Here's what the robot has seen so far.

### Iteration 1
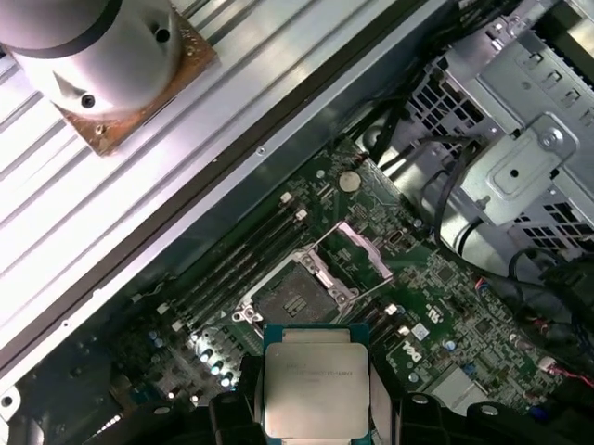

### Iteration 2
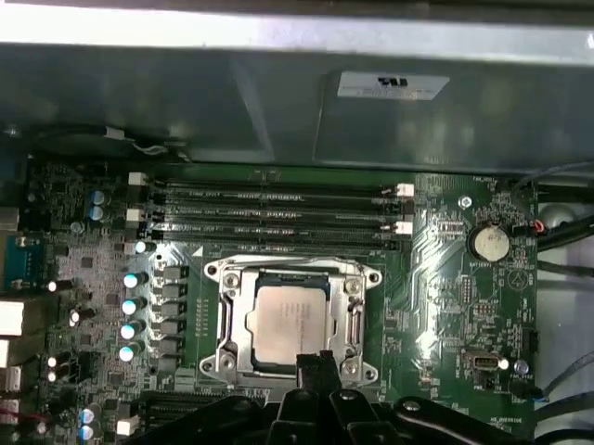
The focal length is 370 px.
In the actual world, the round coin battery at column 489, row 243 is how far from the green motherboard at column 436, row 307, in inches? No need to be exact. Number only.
2
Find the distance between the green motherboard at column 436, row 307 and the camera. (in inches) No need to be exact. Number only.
8
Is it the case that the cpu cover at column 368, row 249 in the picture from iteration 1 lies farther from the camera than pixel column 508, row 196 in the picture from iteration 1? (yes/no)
Yes
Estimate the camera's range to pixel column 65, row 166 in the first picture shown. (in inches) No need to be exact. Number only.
15
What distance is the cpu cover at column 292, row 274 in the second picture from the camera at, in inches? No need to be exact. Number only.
8
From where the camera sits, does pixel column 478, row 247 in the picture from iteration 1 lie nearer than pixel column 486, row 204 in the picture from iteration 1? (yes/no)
No
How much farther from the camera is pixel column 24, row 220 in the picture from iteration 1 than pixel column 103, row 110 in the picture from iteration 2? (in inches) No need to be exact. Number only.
9
